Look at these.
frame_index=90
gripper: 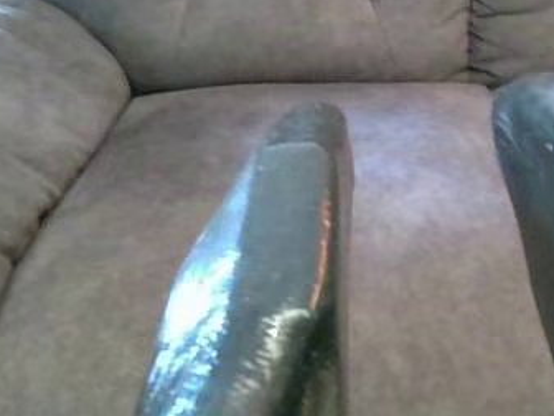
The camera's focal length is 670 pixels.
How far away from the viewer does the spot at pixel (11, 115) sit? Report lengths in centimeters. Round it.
Maybe 58cm.
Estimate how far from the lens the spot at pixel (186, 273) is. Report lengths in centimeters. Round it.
7cm from the camera.
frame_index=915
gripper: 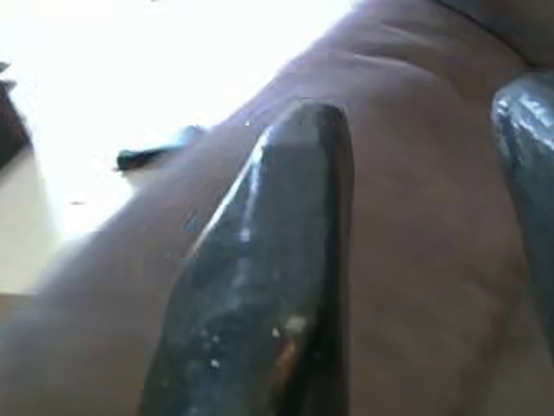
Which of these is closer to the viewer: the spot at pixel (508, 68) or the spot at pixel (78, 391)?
Pretty sure it's the spot at pixel (78, 391).
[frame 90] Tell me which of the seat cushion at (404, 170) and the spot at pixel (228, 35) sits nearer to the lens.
The seat cushion at (404, 170) is in front.
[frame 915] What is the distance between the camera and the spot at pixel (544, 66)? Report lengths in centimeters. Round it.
The spot at pixel (544, 66) sits about 59cm away.
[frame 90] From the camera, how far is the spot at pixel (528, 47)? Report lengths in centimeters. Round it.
I'd estimate 80cm.
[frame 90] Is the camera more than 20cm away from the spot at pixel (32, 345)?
yes
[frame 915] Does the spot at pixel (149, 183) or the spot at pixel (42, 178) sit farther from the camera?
Looks like the spot at pixel (42, 178).
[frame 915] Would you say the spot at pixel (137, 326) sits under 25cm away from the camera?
no
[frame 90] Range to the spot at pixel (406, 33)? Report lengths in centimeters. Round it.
Roughly 79cm.
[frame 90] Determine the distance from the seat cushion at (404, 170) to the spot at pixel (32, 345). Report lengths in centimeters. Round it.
That's roughly 32cm.
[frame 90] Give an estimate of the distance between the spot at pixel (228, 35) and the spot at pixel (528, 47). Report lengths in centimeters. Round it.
It comes to 38cm.
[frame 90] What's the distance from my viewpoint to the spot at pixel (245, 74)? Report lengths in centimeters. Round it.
Somewhere near 80cm.
